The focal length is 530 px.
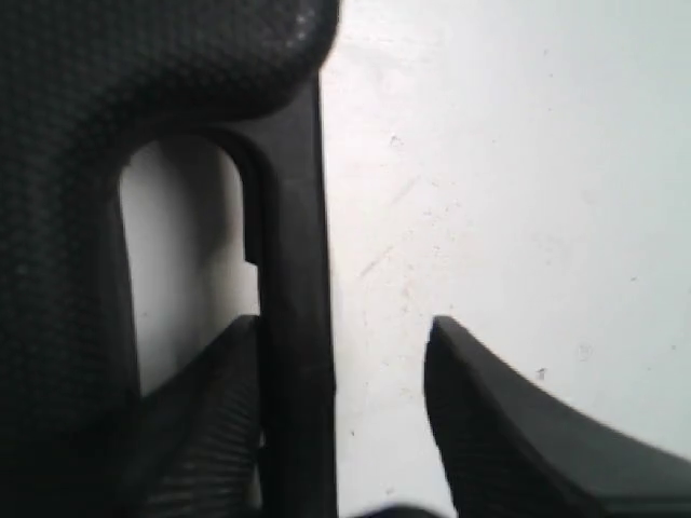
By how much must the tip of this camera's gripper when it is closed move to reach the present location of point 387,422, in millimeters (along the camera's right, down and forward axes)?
(11, 25, 41)

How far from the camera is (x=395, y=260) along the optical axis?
0.154 meters

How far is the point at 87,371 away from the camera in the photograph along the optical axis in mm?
79

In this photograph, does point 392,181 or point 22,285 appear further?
point 392,181

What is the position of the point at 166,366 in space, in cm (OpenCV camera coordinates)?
(-4.3, 3.2, 13.1)

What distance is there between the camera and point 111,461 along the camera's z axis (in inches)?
2.41

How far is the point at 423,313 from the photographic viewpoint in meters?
0.160

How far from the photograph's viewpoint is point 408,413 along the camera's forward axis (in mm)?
163

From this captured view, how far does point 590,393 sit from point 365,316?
9.6 cm

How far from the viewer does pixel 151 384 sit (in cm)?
13.1

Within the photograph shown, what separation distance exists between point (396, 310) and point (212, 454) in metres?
0.089

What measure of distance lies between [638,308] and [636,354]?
0.018 m

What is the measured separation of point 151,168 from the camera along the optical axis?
123mm

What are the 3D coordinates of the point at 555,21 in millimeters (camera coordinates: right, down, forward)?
(64, -65, 163)

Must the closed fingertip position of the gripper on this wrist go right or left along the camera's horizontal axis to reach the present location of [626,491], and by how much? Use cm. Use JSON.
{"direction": "right", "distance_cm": 2.7}

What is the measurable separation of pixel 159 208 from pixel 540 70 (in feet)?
0.389

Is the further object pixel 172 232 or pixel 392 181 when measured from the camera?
pixel 392 181

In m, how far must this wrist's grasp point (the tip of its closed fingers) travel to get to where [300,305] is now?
0.032

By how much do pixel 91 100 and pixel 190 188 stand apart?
5.5 cm

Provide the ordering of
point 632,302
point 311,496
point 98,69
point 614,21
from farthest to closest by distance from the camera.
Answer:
point 632,302 > point 614,21 > point 311,496 > point 98,69

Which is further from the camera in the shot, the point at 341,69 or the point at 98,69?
the point at 341,69

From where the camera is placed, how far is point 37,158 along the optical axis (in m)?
0.071

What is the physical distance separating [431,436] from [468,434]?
82 mm

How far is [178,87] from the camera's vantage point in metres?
0.076

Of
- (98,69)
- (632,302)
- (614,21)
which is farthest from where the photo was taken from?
(632,302)

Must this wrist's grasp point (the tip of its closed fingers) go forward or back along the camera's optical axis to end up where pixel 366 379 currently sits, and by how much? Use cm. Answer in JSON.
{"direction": "forward", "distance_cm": 3.6}

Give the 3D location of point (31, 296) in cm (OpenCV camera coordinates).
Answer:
(-4.3, 0.8, 7.3)
